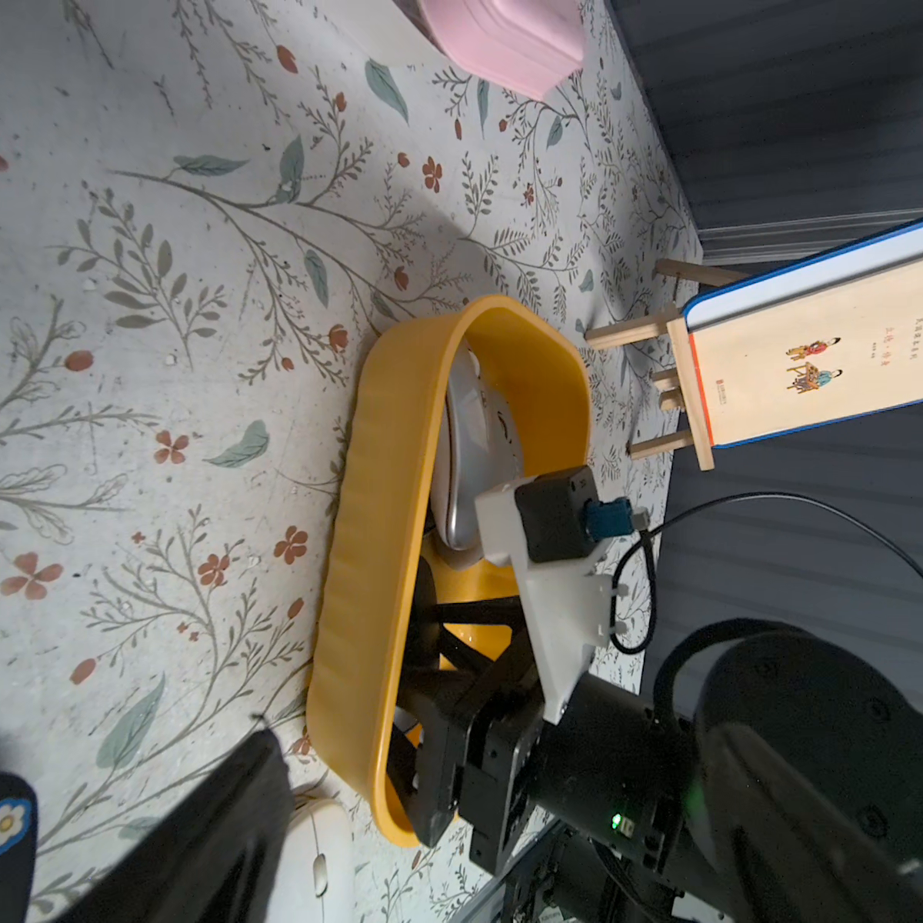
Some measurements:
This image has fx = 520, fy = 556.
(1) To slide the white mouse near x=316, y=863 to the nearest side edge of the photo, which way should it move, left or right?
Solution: left
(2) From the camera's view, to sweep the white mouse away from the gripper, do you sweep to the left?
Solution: yes
